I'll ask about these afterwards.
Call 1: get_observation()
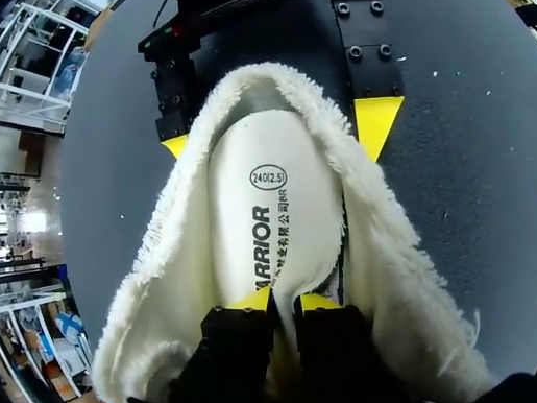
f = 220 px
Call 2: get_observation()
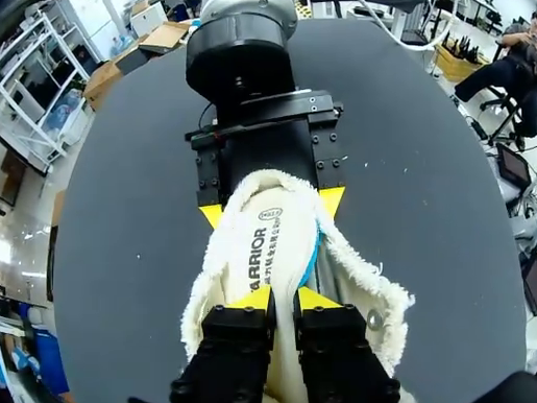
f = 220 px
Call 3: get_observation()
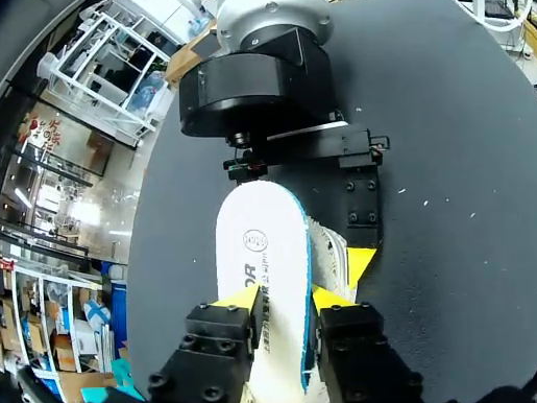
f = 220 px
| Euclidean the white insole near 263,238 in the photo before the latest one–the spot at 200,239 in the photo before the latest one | 10.2 cm |
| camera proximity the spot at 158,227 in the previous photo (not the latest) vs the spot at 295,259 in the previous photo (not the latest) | the spot at 295,259 in the previous photo (not the latest) |
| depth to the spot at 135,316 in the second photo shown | 18.1 cm |
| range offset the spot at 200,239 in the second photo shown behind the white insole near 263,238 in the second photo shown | 7.9 cm |
